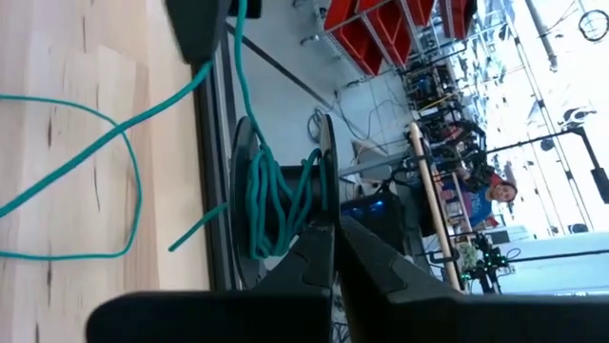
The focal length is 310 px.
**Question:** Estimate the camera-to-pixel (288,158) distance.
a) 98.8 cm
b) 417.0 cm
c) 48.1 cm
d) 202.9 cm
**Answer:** d

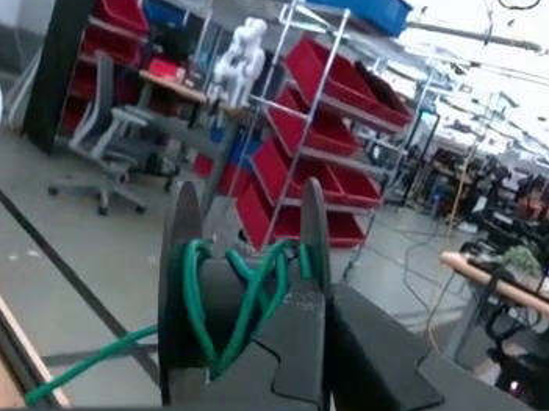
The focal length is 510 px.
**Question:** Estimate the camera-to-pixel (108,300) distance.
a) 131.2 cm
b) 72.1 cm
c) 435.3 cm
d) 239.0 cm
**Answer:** d

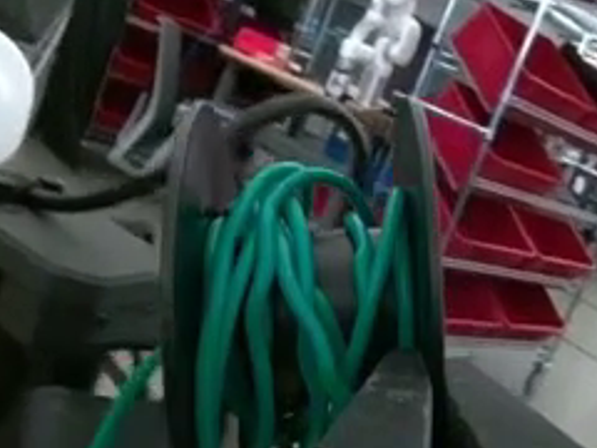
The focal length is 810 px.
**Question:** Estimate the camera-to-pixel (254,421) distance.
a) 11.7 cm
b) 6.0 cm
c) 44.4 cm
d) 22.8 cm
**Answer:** a

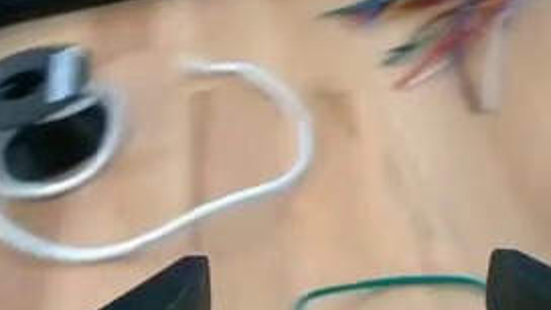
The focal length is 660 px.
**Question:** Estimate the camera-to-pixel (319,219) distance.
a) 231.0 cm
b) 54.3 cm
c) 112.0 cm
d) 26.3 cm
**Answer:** d

